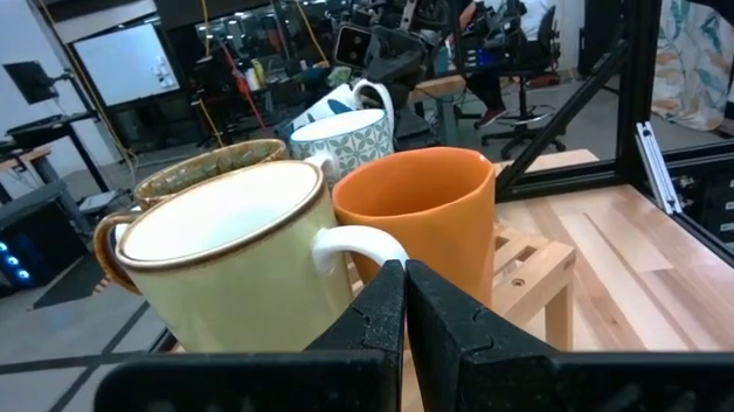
which one is more distant pixel (4, 145) or pixel (576, 162) That's pixel (4, 145).
which one is more distant pixel (385, 186) or pixel (589, 239) That's pixel (589, 239).
which one is more distant pixel (64, 286) or pixel (534, 209) That's pixel (64, 286).
Compute the norm of the vector from pixel (64, 286) to pixel (589, 239). No need to be exact. roughly 367 centimeters
What distance is pixel (485, 264) from the camera at? No need to be exact. It's roughly 20 centimeters from the lens.
What is the distance between pixel (385, 186) and pixel (534, 209), measured point to point? No need to be exact. The distance is about 52 centimeters.
Can you estimate how far pixel (485, 264) is from pixel (576, 162)? No need to be exact. Roughly 72 centimeters in a straight line.
